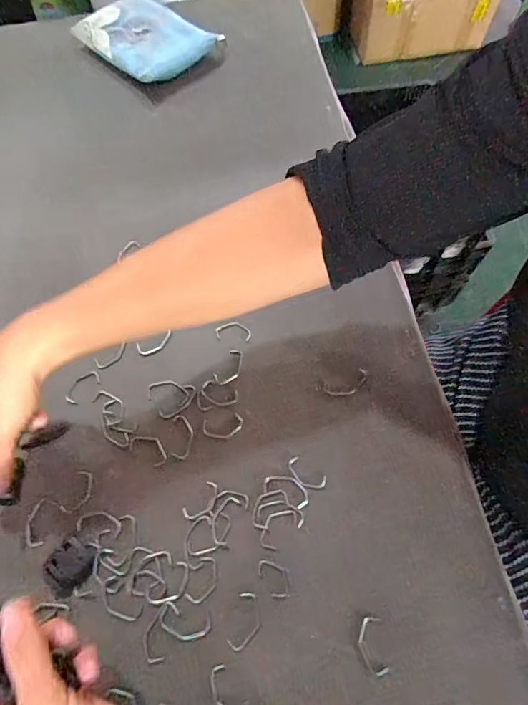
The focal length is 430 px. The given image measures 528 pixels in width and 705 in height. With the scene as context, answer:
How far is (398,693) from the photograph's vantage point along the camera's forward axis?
0.29m

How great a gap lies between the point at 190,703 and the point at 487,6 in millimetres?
1840

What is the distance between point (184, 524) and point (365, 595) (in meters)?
0.15

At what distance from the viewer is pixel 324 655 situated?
301 mm

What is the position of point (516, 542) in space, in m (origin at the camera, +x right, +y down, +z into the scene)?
(0.242, 0.182, 0.413)

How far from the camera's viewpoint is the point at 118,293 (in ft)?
0.95

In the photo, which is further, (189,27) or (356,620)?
(189,27)

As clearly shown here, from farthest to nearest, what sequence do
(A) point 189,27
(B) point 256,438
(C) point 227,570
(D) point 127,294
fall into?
1. (A) point 189,27
2. (B) point 256,438
3. (C) point 227,570
4. (D) point 127,294

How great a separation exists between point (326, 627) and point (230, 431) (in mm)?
161

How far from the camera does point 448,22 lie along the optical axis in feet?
4.46

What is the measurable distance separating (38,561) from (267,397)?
0.727 feet

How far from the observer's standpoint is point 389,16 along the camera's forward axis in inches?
51.20

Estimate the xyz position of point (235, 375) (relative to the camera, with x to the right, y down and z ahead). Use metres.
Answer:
(-0.026, 0.021, 0.389)

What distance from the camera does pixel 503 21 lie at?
140.4 cm

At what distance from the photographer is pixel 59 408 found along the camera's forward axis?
0.39 metres

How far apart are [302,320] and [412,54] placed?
1445 millimetres

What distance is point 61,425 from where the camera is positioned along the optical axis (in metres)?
0.35

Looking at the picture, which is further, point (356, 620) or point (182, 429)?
point (182, 429)

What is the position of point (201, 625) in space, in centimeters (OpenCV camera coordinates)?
(-4.6, 19.9, 31.4)

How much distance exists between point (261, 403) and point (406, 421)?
124mm

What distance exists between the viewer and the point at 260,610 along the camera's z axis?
316 mm

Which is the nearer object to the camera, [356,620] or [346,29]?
[356,620]

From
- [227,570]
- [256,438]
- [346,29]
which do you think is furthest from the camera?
[346,29]
